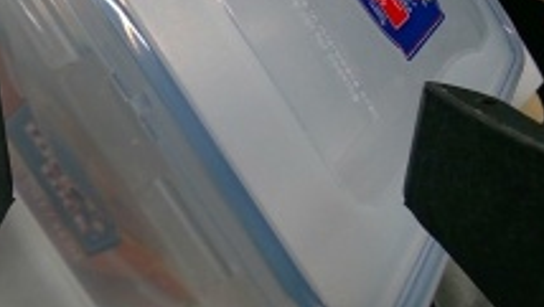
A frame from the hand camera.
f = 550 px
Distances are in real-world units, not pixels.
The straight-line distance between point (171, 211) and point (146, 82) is 2 centimetres.
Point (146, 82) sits 9 centimetres from the camera.
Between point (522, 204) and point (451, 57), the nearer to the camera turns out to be point (522, 204).
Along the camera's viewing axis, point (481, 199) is 9 centimetres out.
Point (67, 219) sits 12 centimetres from the camera.
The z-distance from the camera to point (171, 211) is 9 centimetres.
